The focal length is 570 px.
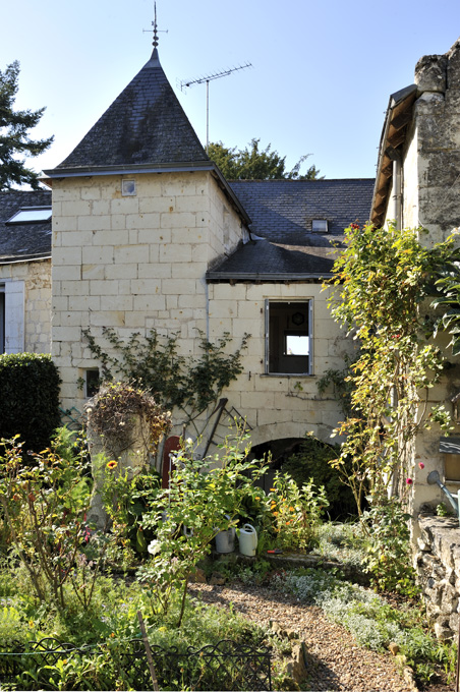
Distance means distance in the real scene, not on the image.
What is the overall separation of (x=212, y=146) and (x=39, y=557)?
63.4ft

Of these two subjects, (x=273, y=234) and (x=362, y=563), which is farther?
(x=273, y=234)

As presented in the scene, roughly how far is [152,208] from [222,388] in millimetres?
2959

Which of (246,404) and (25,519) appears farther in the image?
(246,404)

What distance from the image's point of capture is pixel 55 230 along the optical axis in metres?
9.06

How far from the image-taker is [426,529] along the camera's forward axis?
4395 mm

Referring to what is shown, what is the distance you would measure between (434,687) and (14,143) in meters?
21.4

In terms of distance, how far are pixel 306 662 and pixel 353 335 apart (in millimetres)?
5390

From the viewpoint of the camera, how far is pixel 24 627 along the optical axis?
11.1 feet

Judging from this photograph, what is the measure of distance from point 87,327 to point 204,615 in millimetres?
5845

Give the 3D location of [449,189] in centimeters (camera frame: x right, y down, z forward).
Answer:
(188, -134, 489)

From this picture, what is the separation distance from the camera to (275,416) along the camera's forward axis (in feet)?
27.9

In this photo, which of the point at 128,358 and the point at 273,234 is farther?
the point at 273,234

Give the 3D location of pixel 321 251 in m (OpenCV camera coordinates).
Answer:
(1.54, -1.59, 9.64)

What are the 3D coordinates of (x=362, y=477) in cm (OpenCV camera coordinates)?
(126, 125, 544)

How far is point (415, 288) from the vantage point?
4727mm

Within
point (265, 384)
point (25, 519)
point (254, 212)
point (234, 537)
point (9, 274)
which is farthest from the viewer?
point (254, 212)

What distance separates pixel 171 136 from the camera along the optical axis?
29.9 feet

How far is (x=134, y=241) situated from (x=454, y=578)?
6.63 metres

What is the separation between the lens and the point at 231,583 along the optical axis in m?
4.91

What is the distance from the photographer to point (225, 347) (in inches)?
338

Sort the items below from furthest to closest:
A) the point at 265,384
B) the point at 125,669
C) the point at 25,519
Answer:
the point at 265,384 → the point at 25,519 → the point at 125,669

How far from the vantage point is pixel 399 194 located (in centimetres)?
591
